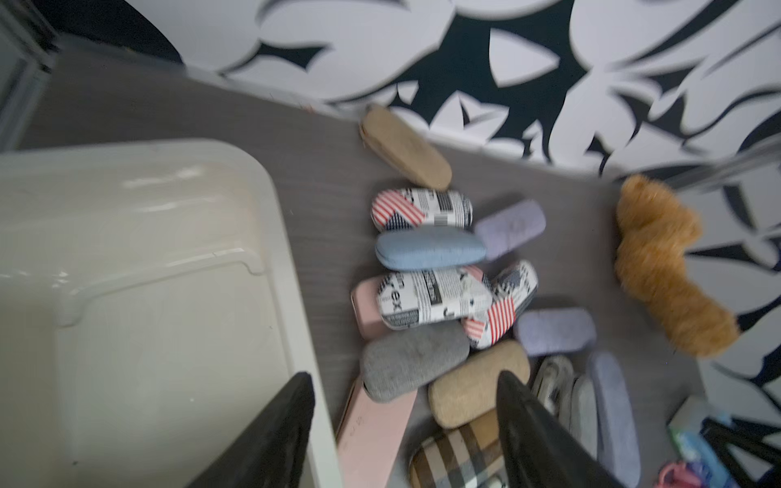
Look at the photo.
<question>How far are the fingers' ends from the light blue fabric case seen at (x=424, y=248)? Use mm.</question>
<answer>roughly 243 mm</answer>
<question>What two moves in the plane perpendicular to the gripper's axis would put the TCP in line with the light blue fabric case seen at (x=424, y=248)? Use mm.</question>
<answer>right by 33 mm, down by 76 mm</answer>
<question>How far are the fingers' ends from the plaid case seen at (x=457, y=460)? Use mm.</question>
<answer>roughly 301 mm</answer>
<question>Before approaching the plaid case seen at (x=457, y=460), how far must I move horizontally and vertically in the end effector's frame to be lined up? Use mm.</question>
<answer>right by 68 mm, down by 272 mm</answer>
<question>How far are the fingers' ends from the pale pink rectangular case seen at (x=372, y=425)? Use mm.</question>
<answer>roughly 249 mm</answer>
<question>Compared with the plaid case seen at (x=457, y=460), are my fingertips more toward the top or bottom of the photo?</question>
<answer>top</answer>
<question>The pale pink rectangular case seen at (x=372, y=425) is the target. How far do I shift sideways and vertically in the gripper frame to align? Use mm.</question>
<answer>left by 27 mm, down by 219 mm</answer>
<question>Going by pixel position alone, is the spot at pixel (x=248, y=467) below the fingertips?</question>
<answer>yes</answer>
